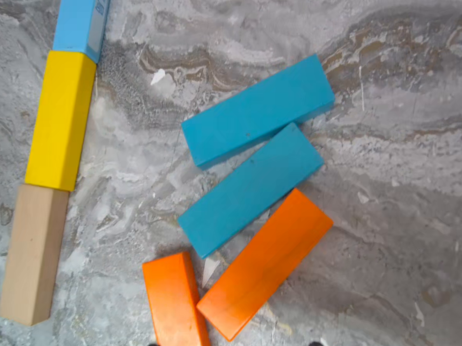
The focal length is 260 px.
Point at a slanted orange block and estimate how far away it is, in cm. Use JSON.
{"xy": [265, 262], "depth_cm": 15.3}
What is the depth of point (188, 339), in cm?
15.8
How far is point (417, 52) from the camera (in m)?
0.156
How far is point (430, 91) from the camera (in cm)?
15.4
